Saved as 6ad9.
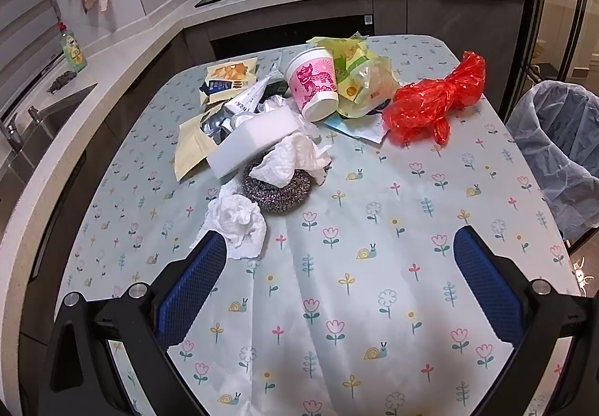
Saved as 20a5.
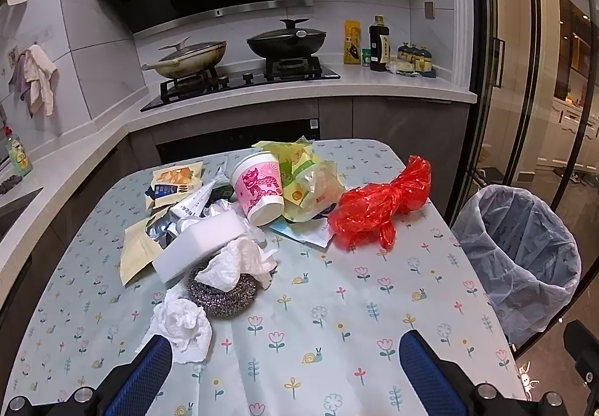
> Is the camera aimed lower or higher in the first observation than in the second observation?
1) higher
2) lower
2)
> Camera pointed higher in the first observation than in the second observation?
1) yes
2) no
2)
